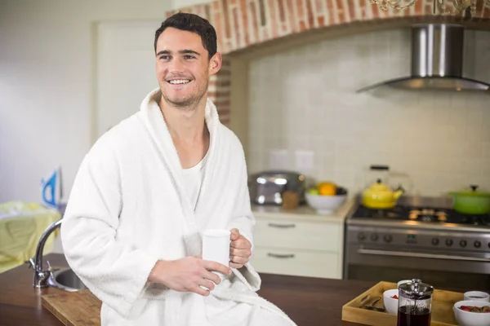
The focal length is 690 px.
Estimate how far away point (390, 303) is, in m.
2.309
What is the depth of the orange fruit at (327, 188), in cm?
448.0
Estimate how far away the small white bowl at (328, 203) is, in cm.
443.0
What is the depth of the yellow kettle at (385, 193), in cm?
457.8
